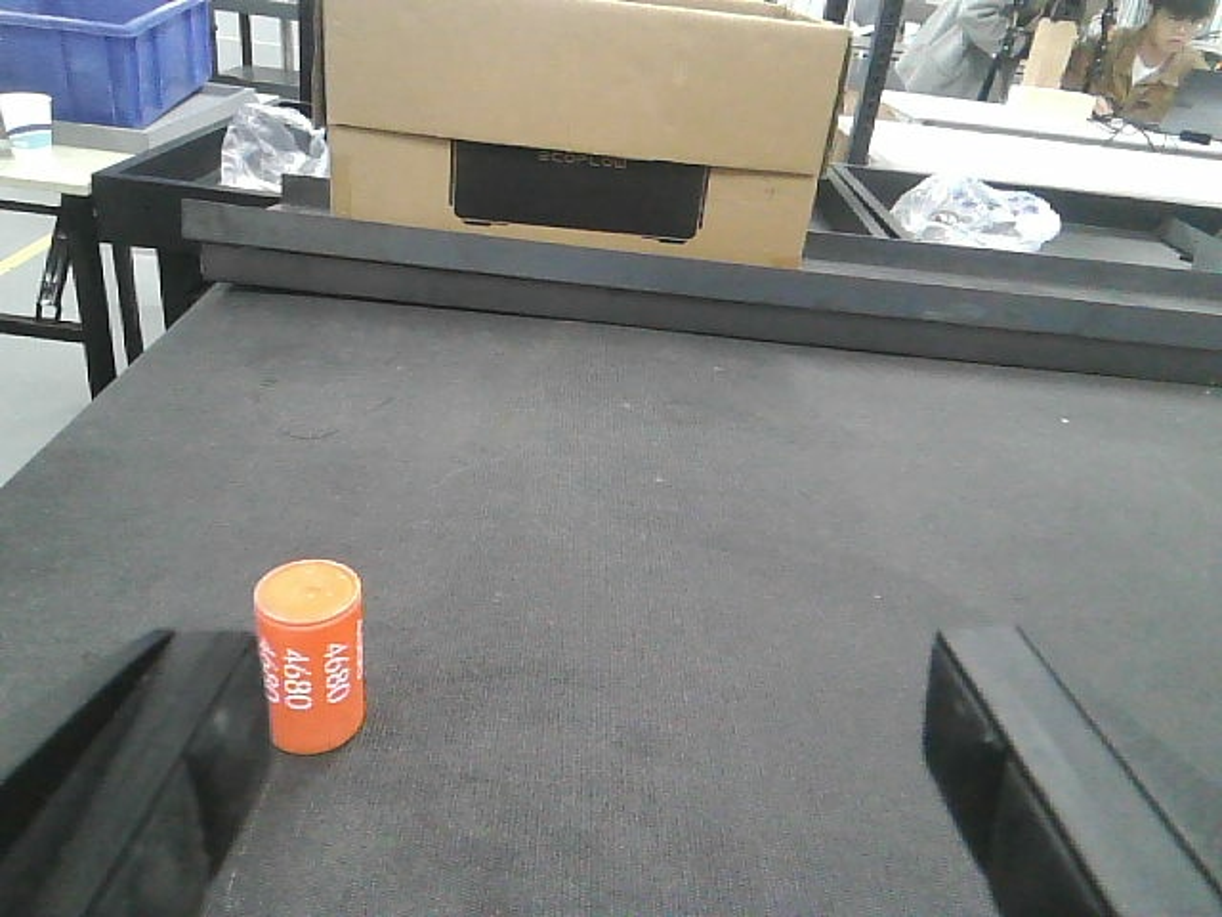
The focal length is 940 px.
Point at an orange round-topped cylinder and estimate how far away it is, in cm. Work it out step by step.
Location: (308, 602)
Endpoints: (307, 560), (312, 753)
Size in pixels = sqrt((312 - 307)^2 + (753 - 560)^2) = 193 px
Actual size: about 8.9 cm
Depth = focal length * actual size / size in pixels = 940 * 8.9 / 193 = 43.3 cm
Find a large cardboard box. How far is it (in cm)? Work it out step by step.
Location: (634, 125)
Endpoints: (326, 88), (828, 139)
Size in pixels = sqrt((828 - 326)^2 + (139 - 88)^2) = 505 px
Actual size: about 46.3 cm
Depth = focal length * actual size / size in pixels = 940 * 46.3 / 505 = 86.2 cm
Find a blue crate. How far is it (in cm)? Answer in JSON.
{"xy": [117, 62], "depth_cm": 141.2}
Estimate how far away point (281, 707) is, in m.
0.431
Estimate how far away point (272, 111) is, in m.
1.388
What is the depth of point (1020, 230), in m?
1.643
